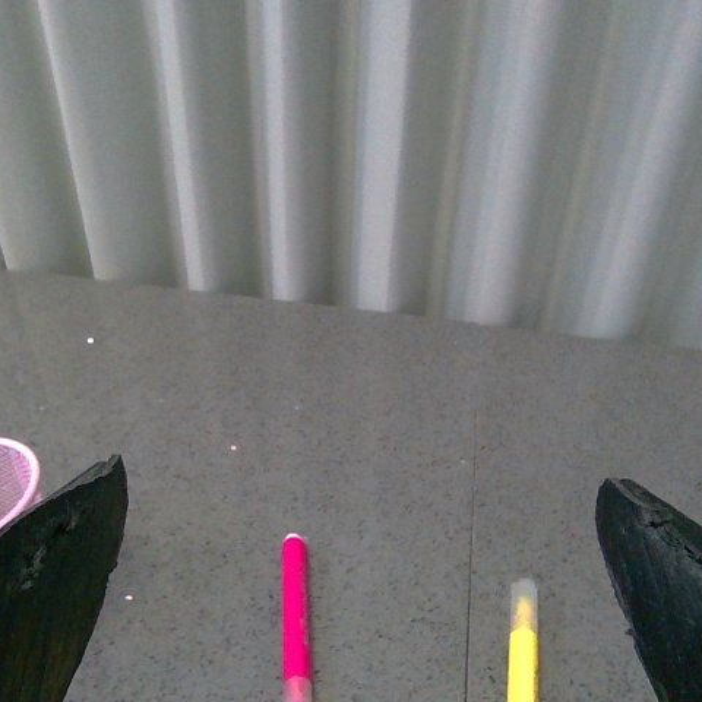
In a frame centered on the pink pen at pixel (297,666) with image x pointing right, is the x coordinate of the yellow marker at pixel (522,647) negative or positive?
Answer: positive
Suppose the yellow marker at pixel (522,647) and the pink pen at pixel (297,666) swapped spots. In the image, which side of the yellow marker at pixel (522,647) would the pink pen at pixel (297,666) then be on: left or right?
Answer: right
